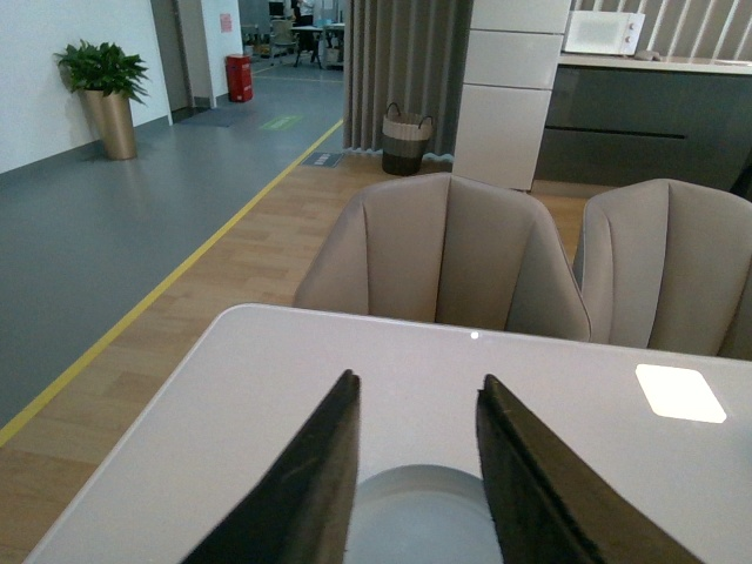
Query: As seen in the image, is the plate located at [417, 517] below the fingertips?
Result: Yes
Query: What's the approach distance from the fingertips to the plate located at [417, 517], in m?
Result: 0.195 m
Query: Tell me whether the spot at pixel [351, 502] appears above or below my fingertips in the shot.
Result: Below
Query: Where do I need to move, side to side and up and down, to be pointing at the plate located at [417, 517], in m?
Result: Right by 0.031 m; down by 0.336 m
